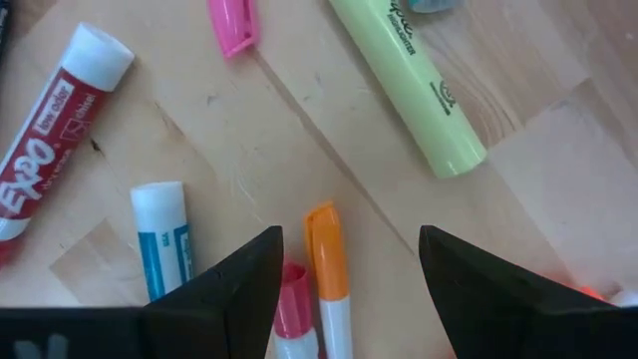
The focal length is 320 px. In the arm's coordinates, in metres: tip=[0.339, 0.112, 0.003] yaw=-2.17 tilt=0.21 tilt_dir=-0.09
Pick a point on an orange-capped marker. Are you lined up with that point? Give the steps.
Orange-capped marker: pixel (329, 274)
Where the gripper would land: (352, 219)
Gap right in the picture ≈ -0.008 m
Gap up in the picture ≈ -0.019 m
Picture right, in the arm's axes = (cos(yaw), sin(yaw)) = (cos(-2.17), sin(-2.17)) = (-0.564, -0.826)
Picture up, in the arm's axes = (-sin(yaw), cos(yaw)) = (0.826, -0.564)
Move = gap right * picture right + gap up * picture up = -0.008 * (-0.564, -0.826) + (-0.019) * (0.826, -0.564) = (-0.011, 0.017) m
Target = tip + move = (0.339, 0.112) + (-0.011, 0.017) = (0.328, 0.129) m
Distance to move = sqrt((-0.011)^2 + 0.017^2) = 0.02025 m
Lined up (within 0.02 m)? 0.02025 >= 0.02, so no
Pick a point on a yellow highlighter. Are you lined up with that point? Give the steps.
Yellow highlighter: pixel (404, 84)
Where the gripper would land: (352, 219)
Gap right in the picture ≈ 0.017 m
Gap up in the picture ≈ 0.050 m
Picture right, in the arm's axes = (cos(yaw), sin(yaw)) = (cos(-2.17), sin(-2.17)) = (-0.564, -0.826)
Picture up, in the arm's axes = (-sin(yaw), cos(yaw)) = (0.826, -0.564)
Move = gap right * picture right + gap up * picture up = 0.017 * (-0.564, -0.826) + 0.050 * (0.826, -0.564) = (0.032, -0.042) m
Target = tip + move = (0.339, 0.112) + (0.032, -0.042) = (0.371, 0.070) m
Distance to move = sqrt(0.032^2 + (-0.042)^2) = 0.053 m
Lined up (within 0.02 m)? 0.053 >= 0.02, so no
